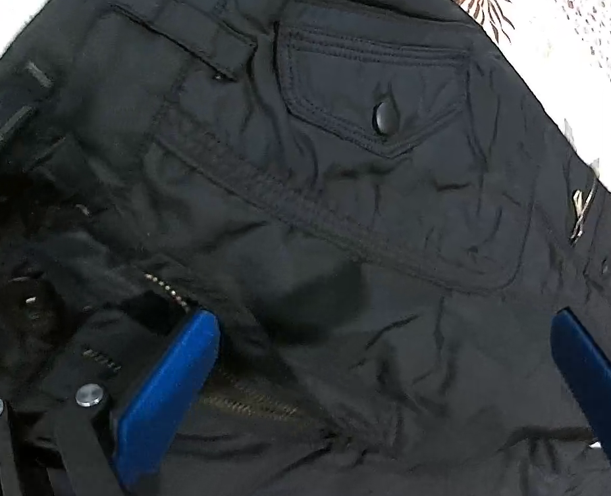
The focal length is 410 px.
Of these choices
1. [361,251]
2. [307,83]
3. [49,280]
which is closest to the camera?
[49,280]

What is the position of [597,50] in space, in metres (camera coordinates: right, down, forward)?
(0.284, -0.194, 0.289)

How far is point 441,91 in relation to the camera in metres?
0.18

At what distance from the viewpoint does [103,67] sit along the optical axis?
0.10m

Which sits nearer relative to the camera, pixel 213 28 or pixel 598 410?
pixel 598 410

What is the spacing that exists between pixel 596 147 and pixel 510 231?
0.17 meters

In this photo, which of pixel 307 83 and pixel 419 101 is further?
pixel 419 101

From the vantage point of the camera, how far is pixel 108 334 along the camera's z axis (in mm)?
120

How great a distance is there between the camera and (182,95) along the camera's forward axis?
11.8cm

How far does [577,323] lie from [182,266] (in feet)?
0.39

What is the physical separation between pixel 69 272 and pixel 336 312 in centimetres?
10.2

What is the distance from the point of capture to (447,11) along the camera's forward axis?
17.6 cm

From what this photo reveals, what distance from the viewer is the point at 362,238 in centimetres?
16.7

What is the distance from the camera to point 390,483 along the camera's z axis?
16.4cm

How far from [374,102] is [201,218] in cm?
8.7

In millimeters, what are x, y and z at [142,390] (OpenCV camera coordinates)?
(-37, 32, 81)

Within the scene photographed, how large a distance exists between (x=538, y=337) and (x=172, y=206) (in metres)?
0.23

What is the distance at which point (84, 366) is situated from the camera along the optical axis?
0.381ft

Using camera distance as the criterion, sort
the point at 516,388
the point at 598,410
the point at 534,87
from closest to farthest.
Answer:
the point at 598,410 → the point at 516,388 → the point at 534,87

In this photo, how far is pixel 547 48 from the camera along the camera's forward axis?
0.808 feet

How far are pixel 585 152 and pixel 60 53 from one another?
36.2 cm

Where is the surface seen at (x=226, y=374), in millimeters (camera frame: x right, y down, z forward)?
(-31, 48, 147)

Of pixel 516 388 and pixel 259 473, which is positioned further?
pixel 516 388
